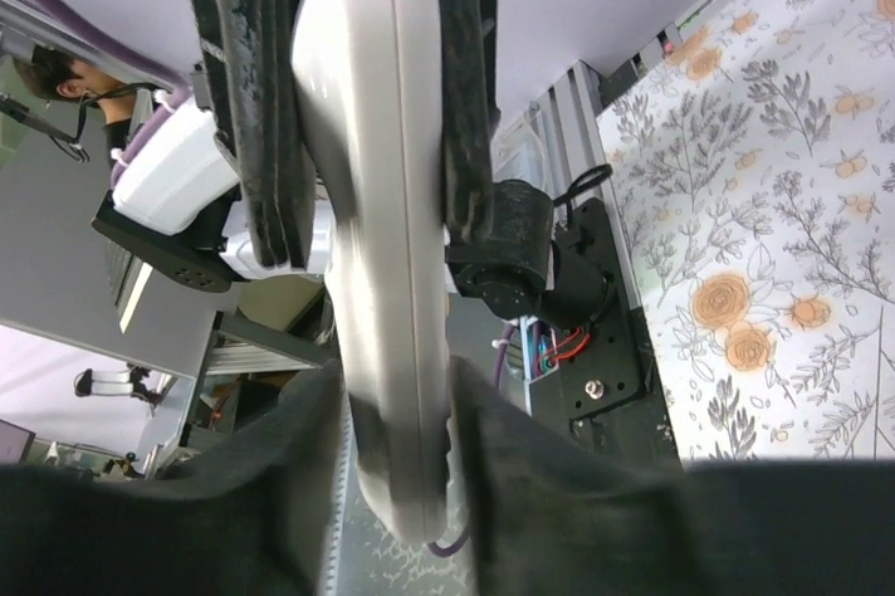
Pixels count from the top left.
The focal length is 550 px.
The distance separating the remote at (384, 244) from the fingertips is 70mm.
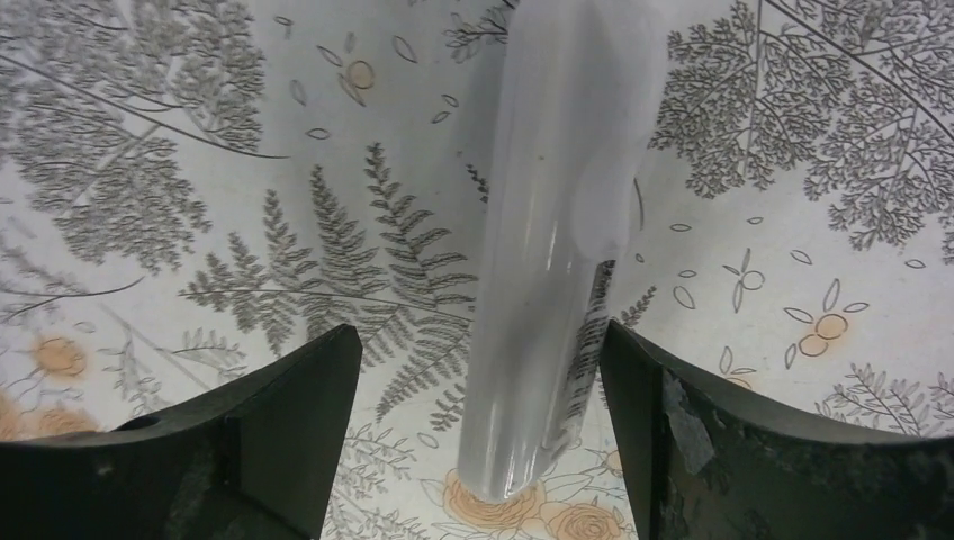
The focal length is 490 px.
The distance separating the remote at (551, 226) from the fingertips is 42mm.
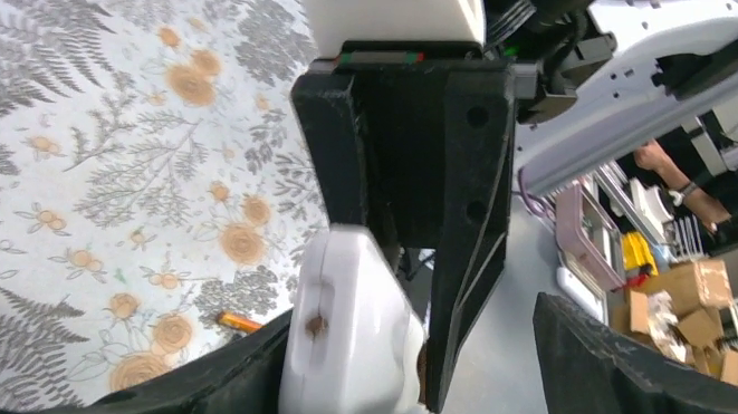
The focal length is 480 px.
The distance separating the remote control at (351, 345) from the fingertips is 55mm.
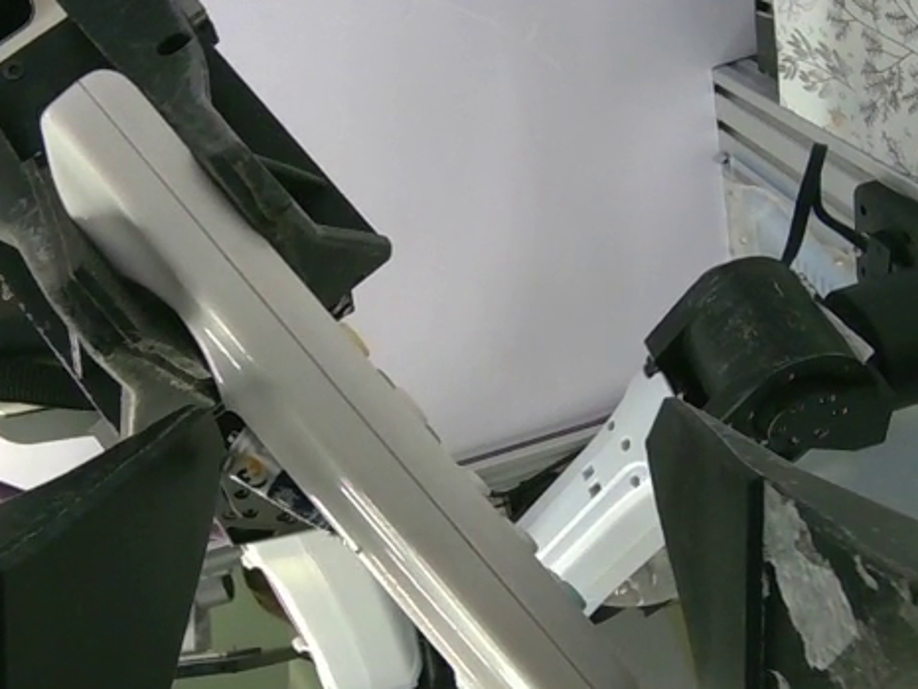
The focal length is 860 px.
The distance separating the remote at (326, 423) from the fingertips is 30mm.
